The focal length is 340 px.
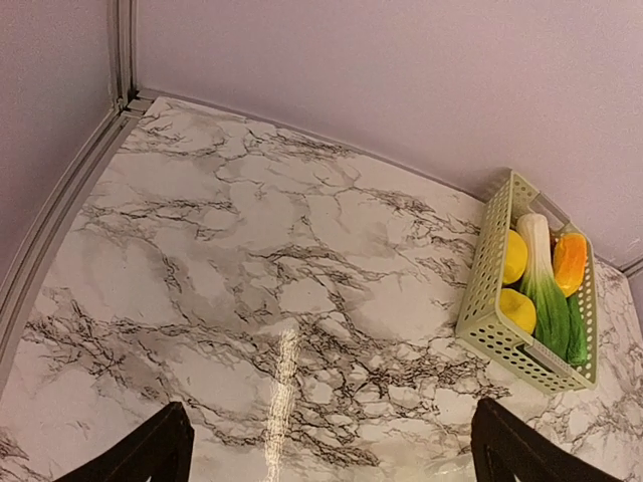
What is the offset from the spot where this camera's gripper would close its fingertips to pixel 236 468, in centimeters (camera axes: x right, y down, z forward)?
(-7.8, 13.4, 14.6)

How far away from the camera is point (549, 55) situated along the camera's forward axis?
0.331 metres

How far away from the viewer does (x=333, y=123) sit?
1.567ft

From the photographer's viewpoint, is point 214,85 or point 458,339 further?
point 214,85

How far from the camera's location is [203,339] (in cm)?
28.7

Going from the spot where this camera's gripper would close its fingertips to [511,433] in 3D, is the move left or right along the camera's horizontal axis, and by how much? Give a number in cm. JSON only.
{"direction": "right", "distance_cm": 4.5}

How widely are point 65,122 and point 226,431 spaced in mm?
411

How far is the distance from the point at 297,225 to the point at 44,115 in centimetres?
33.8

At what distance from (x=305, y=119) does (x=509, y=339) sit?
1.320ft

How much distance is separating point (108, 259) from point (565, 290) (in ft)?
1.905

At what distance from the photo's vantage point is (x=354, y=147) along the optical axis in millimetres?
497

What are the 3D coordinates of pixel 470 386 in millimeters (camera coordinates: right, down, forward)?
(168, 162, 352)

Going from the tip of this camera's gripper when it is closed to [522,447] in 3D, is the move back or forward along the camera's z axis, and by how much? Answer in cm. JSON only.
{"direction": "back", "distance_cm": 3.1}

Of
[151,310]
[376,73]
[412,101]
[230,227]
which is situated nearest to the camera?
[151,310]

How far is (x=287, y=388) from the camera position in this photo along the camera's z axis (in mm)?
291

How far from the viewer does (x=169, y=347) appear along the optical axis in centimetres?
27.2

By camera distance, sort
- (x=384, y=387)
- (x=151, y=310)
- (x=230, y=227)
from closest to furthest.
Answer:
(x=151, y=310) < (x=384, y=387) < (x=230, y=227)

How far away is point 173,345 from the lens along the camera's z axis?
0.274m

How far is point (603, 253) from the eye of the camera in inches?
24.98

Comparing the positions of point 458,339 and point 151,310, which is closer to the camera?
point 151,310

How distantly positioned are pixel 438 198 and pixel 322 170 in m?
0.187

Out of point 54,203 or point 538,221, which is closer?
point 54,203

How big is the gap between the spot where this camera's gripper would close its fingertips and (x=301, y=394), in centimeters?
21.6

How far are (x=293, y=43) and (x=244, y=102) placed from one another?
0.122 meters

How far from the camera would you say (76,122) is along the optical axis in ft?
1.150

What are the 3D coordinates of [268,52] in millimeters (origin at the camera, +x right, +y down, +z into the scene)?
(-78, -256, 391)

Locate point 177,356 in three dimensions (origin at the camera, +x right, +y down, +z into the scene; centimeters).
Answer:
(-13.4, 9.7, 27.0)
